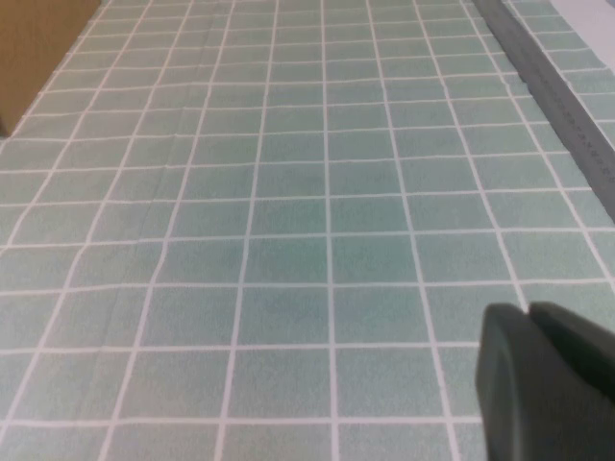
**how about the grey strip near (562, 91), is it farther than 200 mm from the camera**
yep

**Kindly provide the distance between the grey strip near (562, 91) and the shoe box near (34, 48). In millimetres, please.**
433 mm

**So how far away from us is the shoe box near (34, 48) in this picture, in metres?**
0.493 m

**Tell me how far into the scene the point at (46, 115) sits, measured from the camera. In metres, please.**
0.470 m

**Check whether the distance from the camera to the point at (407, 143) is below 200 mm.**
nope

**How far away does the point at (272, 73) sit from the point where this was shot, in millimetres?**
509 mm

